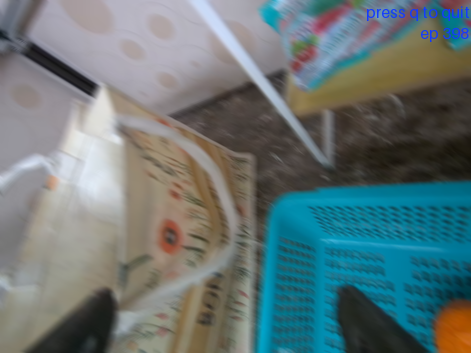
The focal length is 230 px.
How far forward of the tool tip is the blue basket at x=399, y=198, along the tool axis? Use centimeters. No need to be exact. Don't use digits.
Thirteen centimetres.

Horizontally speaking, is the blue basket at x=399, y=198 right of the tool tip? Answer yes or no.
Yes.

